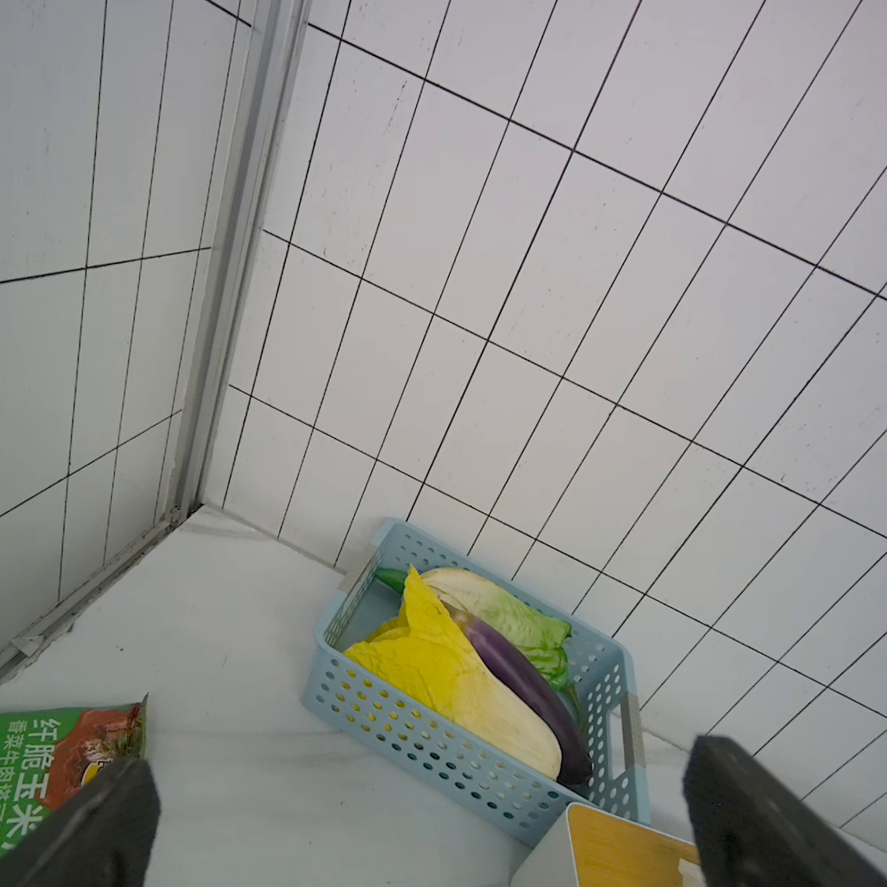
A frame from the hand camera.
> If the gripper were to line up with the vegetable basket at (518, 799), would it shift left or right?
Should be right.
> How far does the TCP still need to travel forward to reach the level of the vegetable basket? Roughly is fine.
Approximately 0.21 m.
